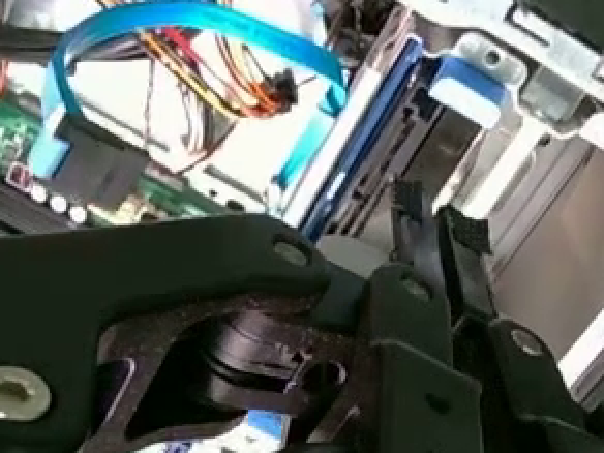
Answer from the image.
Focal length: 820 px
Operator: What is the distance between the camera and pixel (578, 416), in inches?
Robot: It's about 4.4 in away.
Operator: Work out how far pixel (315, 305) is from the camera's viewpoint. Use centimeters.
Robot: Estimated at 11.4 cm.
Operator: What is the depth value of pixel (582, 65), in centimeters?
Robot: Depth: 17.3 cm.
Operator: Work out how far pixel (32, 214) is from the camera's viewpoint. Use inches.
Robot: About 14.6 in.
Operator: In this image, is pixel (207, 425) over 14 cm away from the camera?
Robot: no
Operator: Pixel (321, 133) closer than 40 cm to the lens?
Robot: yes
